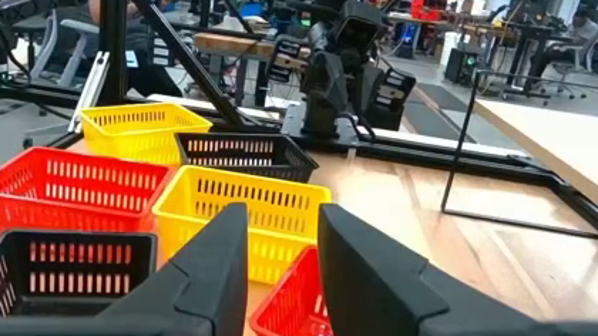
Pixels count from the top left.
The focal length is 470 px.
Which way, left or right, should the black basket located at (51, 274) be dragged across the image to reach the skewed yellow basket located at (204, 188)?
1. right
2. left
Answer: 1
Is the skewed yellow basket located at (204, 188) positioned on the right or on the left of the red basket located at (61, 190), as seen in the image?
1. left
2. right
Answer: 2
If the robot picked up the black basket located at (51, 274), which way would it have to carry it in the image to reach the skewed yellow basket located at (204, 188), down or up?
1. down
2. up
Answer: 2
Is the red basket located at (61, 190) down or up from the black basket located at (51, 274) as it appears in the image?
1. down
2. up
Answer: 2
